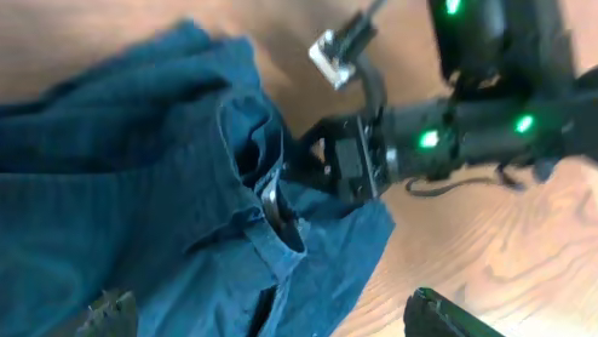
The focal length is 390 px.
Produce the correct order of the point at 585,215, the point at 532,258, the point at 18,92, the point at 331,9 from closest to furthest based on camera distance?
the point at 18,92
the point at 331,9
the point at 532,258
the point at 585,215

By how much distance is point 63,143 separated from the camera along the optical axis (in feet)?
0.840

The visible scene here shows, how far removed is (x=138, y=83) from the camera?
292 millimetres

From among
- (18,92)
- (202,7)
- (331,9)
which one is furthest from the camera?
(331,9)

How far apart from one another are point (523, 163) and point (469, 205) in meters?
0.281

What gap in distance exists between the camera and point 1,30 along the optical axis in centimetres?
26.3

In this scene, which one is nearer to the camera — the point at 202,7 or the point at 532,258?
the point at 202,7

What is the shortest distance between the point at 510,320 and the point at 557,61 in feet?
1.293

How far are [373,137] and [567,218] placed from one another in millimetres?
572

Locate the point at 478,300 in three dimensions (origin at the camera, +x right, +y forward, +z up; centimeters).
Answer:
(21.7, 48.7, -15.9)

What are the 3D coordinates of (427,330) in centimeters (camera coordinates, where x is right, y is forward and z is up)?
(2.8, 8.8, -3.6)

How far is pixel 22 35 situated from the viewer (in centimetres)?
27.0

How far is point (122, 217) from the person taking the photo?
0.857ft

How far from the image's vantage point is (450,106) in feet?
0.898

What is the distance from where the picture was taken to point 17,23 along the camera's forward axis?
0.270 meters

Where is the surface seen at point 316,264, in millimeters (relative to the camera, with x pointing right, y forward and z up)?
(14, 323, -79)

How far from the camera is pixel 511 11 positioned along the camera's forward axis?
0.234 metres

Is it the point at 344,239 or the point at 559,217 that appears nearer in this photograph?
the point at 344,239

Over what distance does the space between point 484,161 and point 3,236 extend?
1.019ft

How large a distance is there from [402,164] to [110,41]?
247mm

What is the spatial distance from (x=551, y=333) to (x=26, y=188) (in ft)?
2.128

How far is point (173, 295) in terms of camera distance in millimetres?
228
